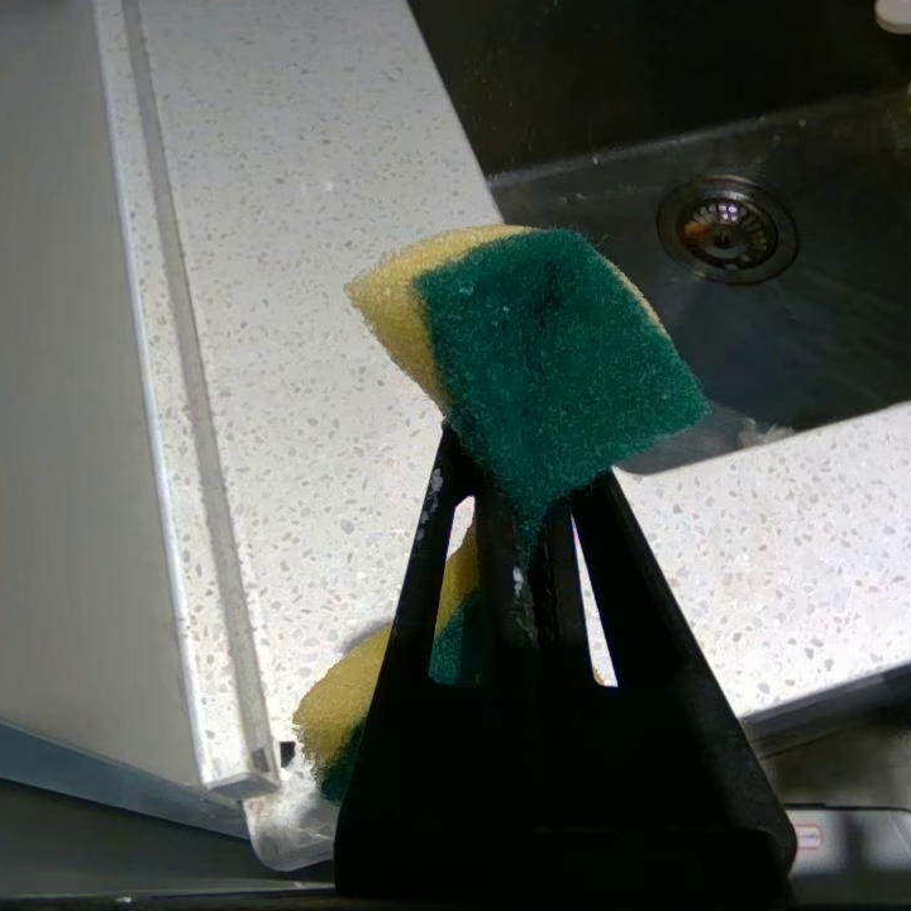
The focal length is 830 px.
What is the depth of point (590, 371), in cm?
9.3
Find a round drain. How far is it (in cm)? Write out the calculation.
Pixel: (725, 225)
Endpoints: (658, 230), (795, 230)
Size in the image = 795 - 658 = 137 px
True size ≈ 11.6 cm
Depth = focal length × true size / size in the image = 830 × 11.6 / 137 = 70.3 cm
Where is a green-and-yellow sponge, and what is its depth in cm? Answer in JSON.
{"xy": [506, 314], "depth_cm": 9.2}
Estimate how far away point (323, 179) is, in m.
0.429
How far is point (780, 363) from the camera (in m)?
0.641
